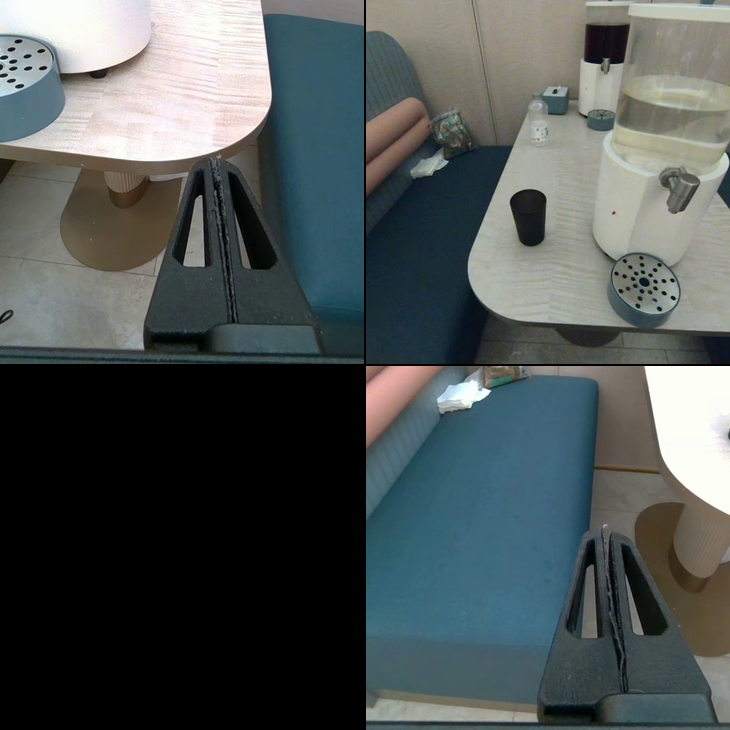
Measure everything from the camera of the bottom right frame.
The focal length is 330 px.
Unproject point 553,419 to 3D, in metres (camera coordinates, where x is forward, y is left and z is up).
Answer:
(1.056, -0.021, 0.408)

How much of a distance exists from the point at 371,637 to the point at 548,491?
1.557ft

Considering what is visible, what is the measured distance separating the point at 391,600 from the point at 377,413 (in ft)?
1.218

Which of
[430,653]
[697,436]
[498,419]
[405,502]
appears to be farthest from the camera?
[498,419]

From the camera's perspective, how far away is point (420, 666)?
2.142ft

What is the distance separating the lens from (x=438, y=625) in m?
0.559

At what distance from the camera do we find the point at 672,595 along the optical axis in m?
1.182

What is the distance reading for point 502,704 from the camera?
2.622ft

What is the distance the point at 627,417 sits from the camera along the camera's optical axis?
4.900 feet

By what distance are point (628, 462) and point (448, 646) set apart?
1.383 metres

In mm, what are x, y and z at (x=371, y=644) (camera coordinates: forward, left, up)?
(578, 296, -163)

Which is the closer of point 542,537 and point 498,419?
point 542,537

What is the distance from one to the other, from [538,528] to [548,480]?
0.175 m

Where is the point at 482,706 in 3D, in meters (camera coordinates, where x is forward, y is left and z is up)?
(0.829, 0.160, -0.394)

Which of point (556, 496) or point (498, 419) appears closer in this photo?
point (556, 496)

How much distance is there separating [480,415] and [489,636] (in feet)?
2.600

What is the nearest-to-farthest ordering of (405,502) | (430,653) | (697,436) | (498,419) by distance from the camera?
(697,436)
(430,653)
(405,502)
(498,419)

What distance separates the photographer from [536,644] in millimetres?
536

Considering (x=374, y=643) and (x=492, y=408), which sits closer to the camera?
(x=374, y=643)

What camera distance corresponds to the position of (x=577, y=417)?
1068mm

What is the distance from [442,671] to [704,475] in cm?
57.9

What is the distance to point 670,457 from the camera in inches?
16.28

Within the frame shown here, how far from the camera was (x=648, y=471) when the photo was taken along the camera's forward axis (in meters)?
1.682
